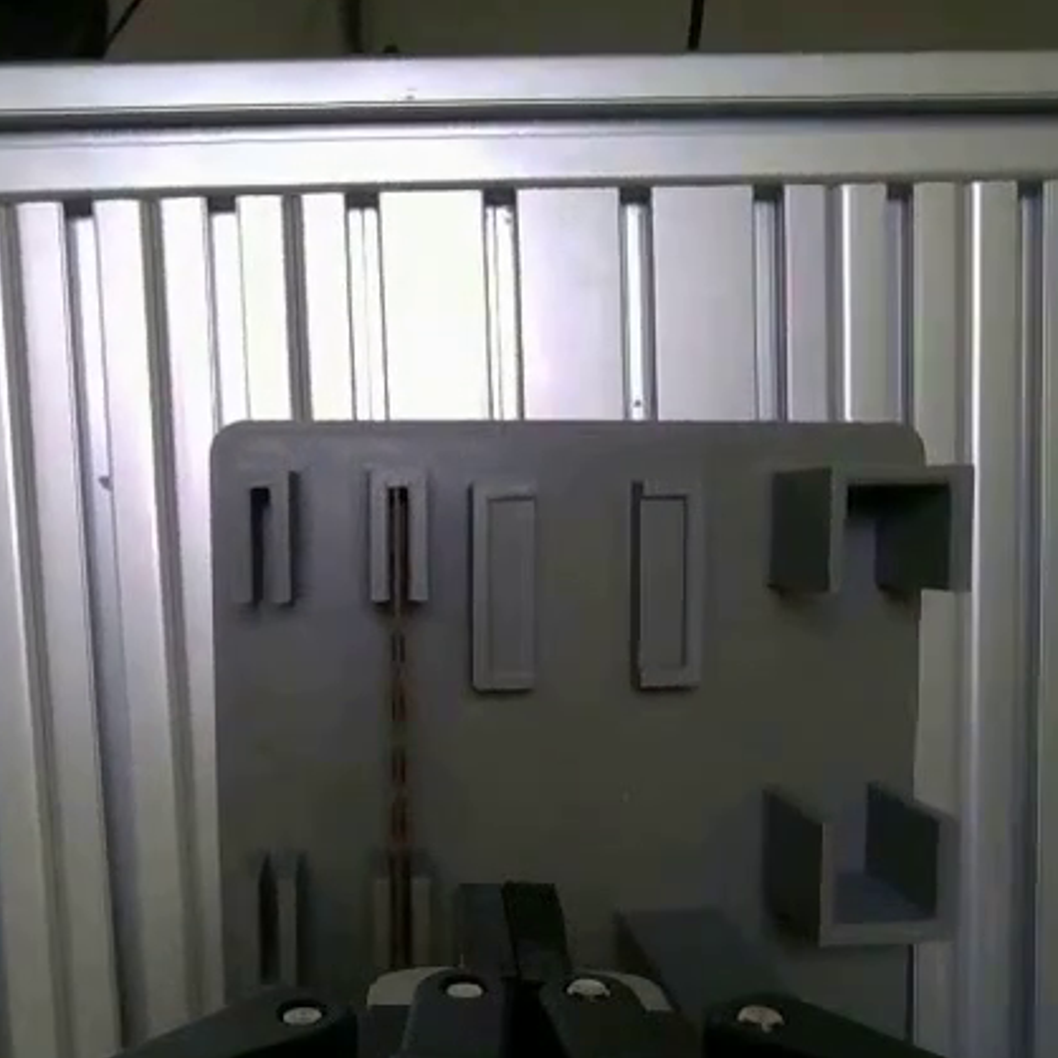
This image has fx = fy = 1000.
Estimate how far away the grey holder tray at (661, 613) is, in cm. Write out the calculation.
Real size ≈ 20.4 cm
Opposite edges: (219, 695), (914, 729)
Apparent size = √((914 − 219)² + (729 − 695)²) = 696 px
Distance from the camera = focal length × real size / apparent size = 1000 × 20.4 / 696 = 29.3 cm
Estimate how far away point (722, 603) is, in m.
0.288
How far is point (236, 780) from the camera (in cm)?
28.5
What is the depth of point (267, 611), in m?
0.282
